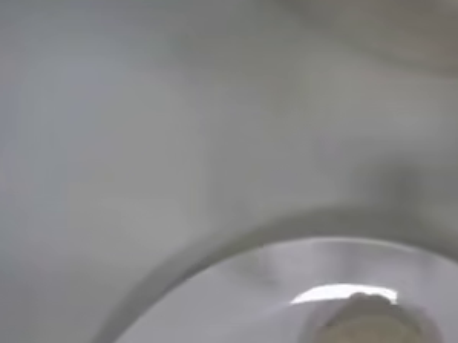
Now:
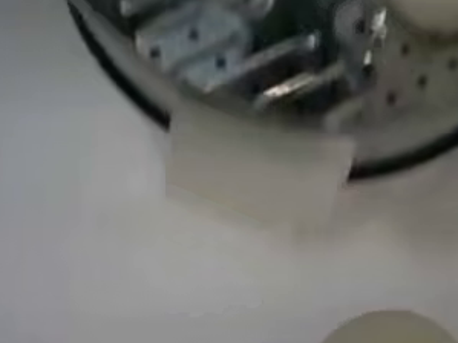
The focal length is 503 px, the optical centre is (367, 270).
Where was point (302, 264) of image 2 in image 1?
[430, 102]
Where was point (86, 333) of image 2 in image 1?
[161, 169]
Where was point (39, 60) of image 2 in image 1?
out of view
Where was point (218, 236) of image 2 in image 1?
[325, 59]
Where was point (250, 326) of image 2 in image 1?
[366, 176]
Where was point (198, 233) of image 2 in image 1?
[300, 53]
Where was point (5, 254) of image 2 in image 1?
[57, 63]
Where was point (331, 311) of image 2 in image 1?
out of view
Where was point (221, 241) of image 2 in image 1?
[329, 65]
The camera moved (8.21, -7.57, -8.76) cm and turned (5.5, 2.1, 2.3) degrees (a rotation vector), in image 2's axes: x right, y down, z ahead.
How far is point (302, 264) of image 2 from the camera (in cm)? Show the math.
Match in image 1: (430, 102)
Lens distortion: small
Corrected for the turn = (430, 102) rotated by (-5.5, -2.1, -2.3) degrees = (404, 153)
Parallax in y = 153 - 264 = -111 px
Pixels from centre = 153 - 270 = -117 px
Depth = (focal length × move down - pixels from centre × move ahead) / parallax = (503 × (-7.57) - (-117) × (-8.76)) / (-111) = (-3807.71 - 1024.92) / (-111) = -4832.63 / (-111) = 43.5 cm
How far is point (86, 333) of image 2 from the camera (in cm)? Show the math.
Match in image 1: (161, 169)
Lens distortion: small
Corrected for the turn = (161, 169) rotated by (-5.5, -2.1, -2.3) degrees = (139, 226)
Parallax in y = 226 - 333 = -107 px
Pixels from centre = 226 - 270 = -44 px
Depth = (focal length × move down - pixels from centre × move ahead) / parallax = (503 × (-7.57) - (-44) × (-8.76)) / (-107) = (-3807.71 - 385.44) / (-107) = -4193.15 / (-107) = 39.2 cm
